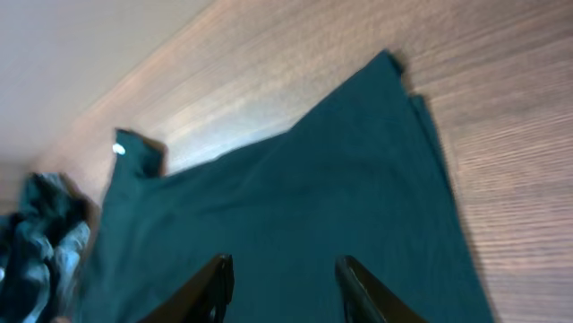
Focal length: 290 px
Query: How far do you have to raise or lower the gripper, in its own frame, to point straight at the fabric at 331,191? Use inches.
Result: down 2.6in
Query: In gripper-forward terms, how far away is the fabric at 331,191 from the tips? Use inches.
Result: 6.4in
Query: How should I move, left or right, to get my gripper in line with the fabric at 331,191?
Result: right
